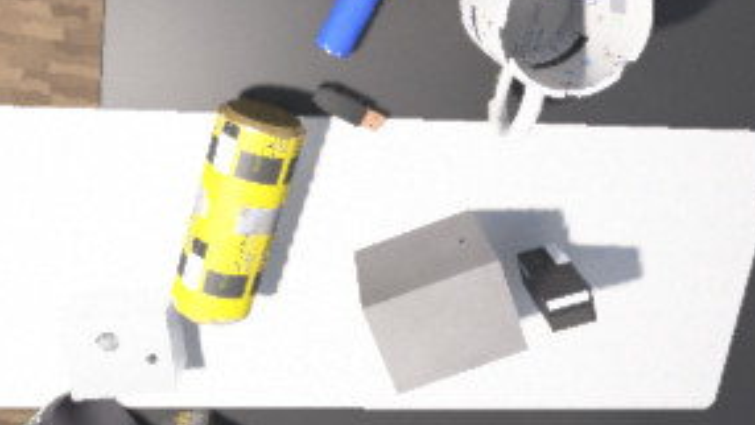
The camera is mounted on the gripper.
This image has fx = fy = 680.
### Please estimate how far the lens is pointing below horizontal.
about 67 deg

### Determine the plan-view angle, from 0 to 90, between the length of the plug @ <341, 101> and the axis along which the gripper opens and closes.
about 27 deg

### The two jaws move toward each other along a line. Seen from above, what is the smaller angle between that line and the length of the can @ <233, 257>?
about 73 deg

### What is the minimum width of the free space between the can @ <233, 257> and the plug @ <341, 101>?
about 1.4 cm

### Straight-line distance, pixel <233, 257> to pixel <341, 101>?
about 11.4 cm

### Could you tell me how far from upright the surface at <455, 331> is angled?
about 90 deg

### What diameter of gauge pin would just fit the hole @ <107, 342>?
about 1.6 cm

